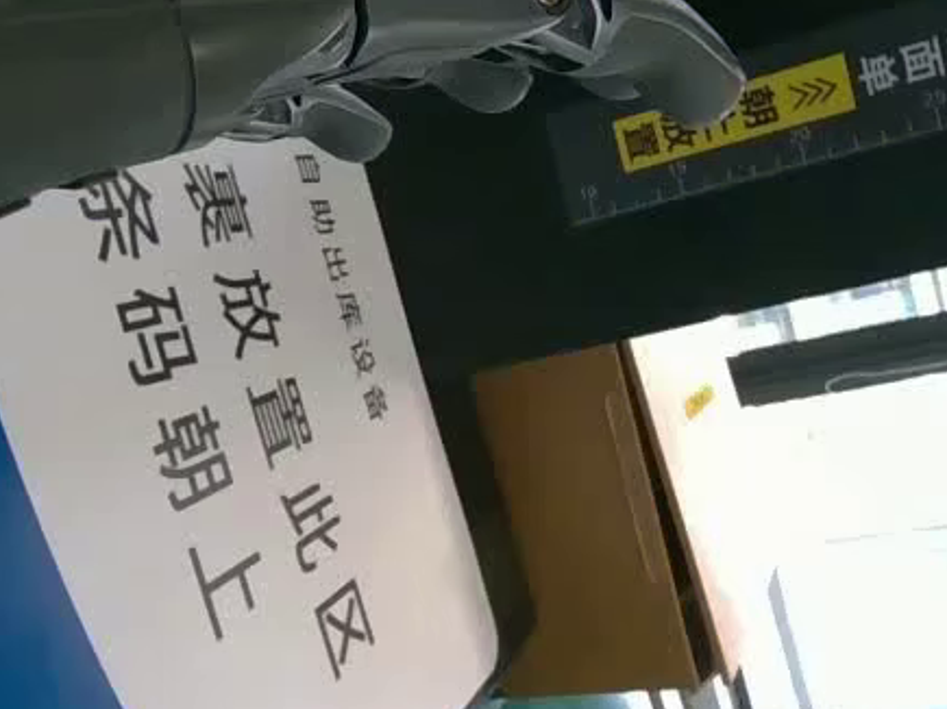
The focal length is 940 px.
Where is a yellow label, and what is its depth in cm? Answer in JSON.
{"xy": [797, 94], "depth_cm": 35.0}
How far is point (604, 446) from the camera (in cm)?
45.5
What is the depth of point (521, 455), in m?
0.470
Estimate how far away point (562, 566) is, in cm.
47.3
